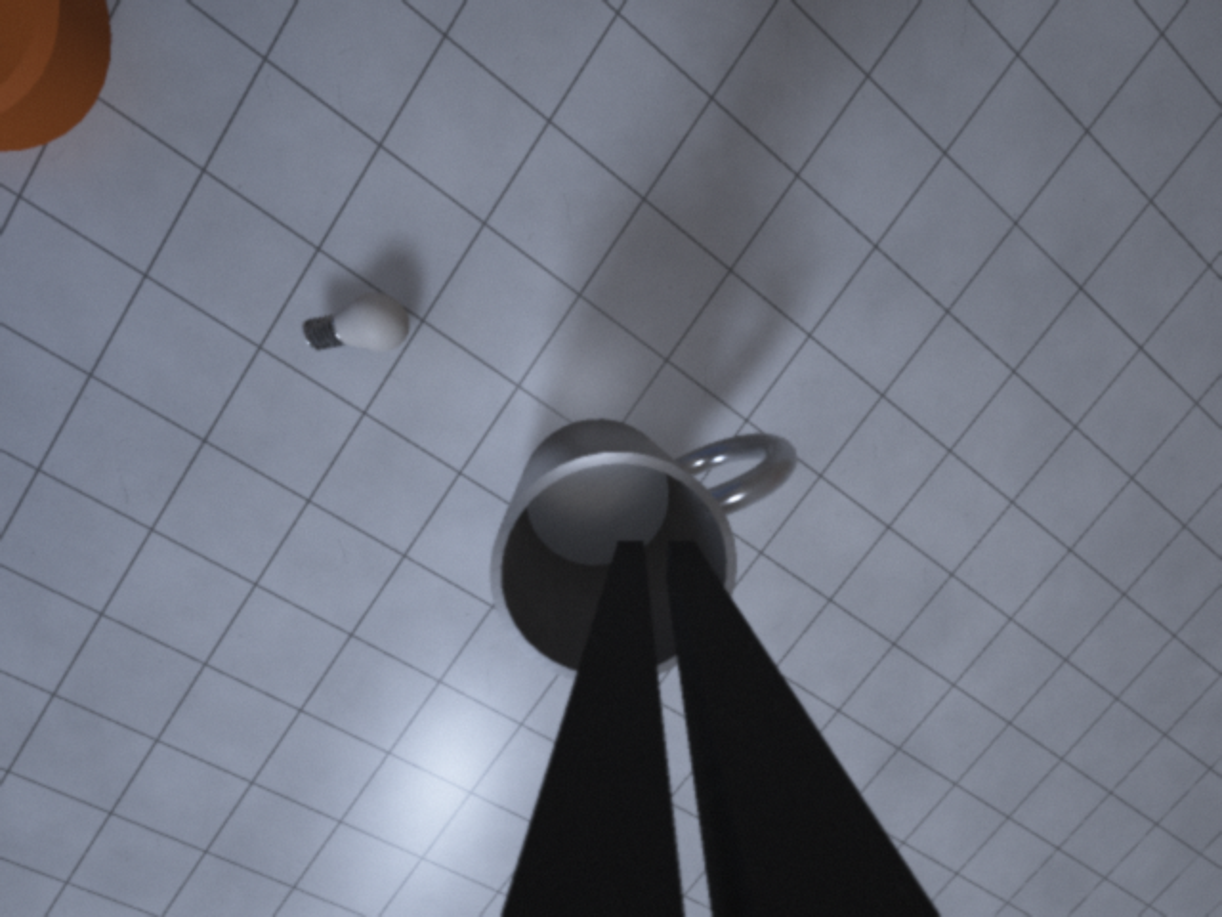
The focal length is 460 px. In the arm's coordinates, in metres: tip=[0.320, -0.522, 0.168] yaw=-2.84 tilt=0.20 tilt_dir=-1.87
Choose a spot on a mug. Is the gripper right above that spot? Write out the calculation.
Mug: pixel (606, 512)
Where the gripper would land: (624, 492)
Error right in the image ≈ -0.008 m
Error up in the image ≈ -0.009 m
Image right, in the arm's axes = (cos(yaw), sin(yaw)) = (cos(-2.84), sin(-2.84)) = (-0.955, -0.297)
Image up, in the arm's axes = (-sin(yaw), cos(yaw)) = (0.297, -0.955)
Move = error right * image right + error up * image up = -0.008 * (-0.955, -0.297) + (-0.009) * (0.297, -0.955) = (0.005, 0.011) m
Goal = tip + move = (0.320, -0.522) + (0.005, 0.011) = (0.325, -0.511) m
Length of the move = sqrt(0.005^2 + 0.011^2) = 0.012 m
Lined up (within 0.02 m)? 0.012 < 0.02, so yes
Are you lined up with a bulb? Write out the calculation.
Bulb: pixel (361, 325)
Where the gripper would land: (624, 492)
Error right in the image ≈ -0.097 m
Error up in the image ≈ 0.070 m
Image right, in the arm's axes = (cos(yaw), sin(yaw)) = (cos(-2.84), sin(-2.84)) = (-0.955, -0.297)
Image up, in the arm's axes = (-sin(yaw), cos(yaw)) = (0.297, -0.955)
Move = error right * image right + error up * image up = -0.097 * (-0.955, -0.297) + 0.070 * (0.297, -0.955) = (0.113, -0.038) m
Goal = tip + move = (0.320, -0.522) + (0.113, -0.038) = (0.433, -0.560) m
Length of the move = sqrt(0.113^2 + (-0.038)^2) = 0.119 m
Lined up (within 0.02 m)? 0.119 >= 0.02, so no
